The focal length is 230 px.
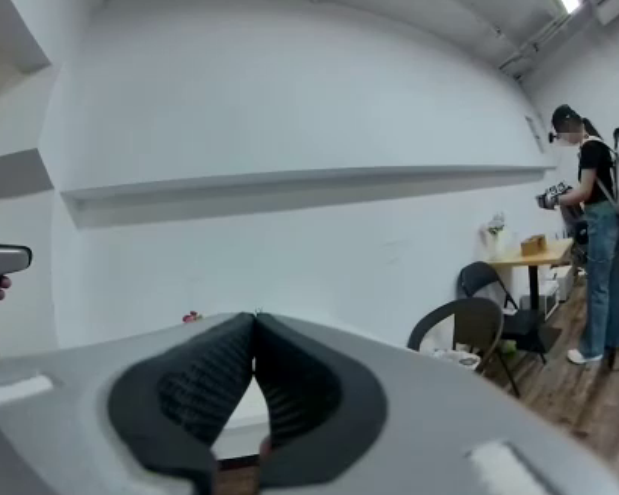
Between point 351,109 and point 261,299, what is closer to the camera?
point 261,299

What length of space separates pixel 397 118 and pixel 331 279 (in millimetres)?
1093

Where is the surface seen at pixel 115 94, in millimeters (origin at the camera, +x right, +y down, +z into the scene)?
(-963, -754, 712)

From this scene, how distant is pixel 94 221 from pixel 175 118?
0.670m

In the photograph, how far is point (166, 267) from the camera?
0.940m

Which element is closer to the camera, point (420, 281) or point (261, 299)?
point (261, 299)

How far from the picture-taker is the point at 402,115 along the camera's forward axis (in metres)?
1.351

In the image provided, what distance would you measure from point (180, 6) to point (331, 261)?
1.985m

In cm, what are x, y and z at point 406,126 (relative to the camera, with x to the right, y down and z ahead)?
(67.0, -75.5, 134.9)

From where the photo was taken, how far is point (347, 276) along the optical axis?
1273mm

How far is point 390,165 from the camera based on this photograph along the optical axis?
49.01 inches

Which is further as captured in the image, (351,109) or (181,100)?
(351,109)

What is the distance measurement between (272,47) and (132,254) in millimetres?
1455

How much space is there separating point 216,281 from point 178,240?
10.51 inches

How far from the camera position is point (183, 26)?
0.854 m

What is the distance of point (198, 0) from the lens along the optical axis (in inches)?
35.33

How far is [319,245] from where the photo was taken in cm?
122.5

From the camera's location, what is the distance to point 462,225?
1.684 metres

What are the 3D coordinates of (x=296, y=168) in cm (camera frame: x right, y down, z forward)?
(-5.2, -37.0, 103.0)

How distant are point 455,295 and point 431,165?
911 mm

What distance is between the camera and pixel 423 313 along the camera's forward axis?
1.463 m
